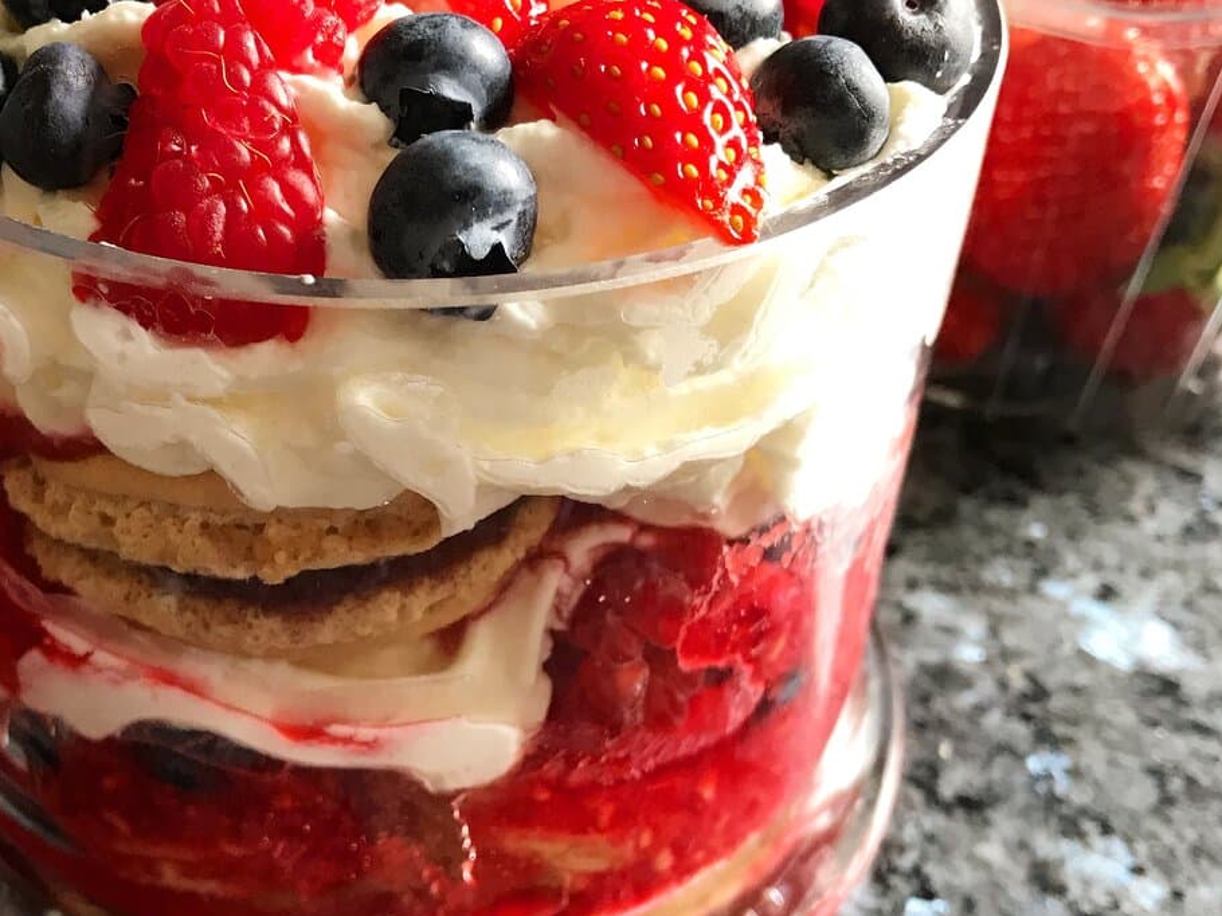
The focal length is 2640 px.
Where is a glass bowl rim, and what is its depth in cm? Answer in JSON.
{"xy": [271, 289], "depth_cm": 25.7}
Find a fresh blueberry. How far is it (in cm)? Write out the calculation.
Position in the image: (453, 210)
Endpoints: (368, 237), (535, 184)
Size in pixels = sqrt((535 - 368)**2 + (237 - 184)**2) = 175 px
Real size ~ 1.7 cm
Depth = focal length * real size / size in pixels = 2640 * 1.7 / 175 = 25.6 cm
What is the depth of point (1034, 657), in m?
0.376
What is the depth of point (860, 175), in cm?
27.4
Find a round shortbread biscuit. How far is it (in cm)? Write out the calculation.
Position in the image: (306, 595)
Endpoints: (44, 575), (537, 541)
Size in pixels = sqrt((537 - 44)**2 + (575 - 541)**2) = 494 px
Real size ~ 5.2 cm
Depth = focal length * real size / size in pixels = 2640 * 5.2 / 494 = 27.8 cm
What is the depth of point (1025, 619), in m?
0.382
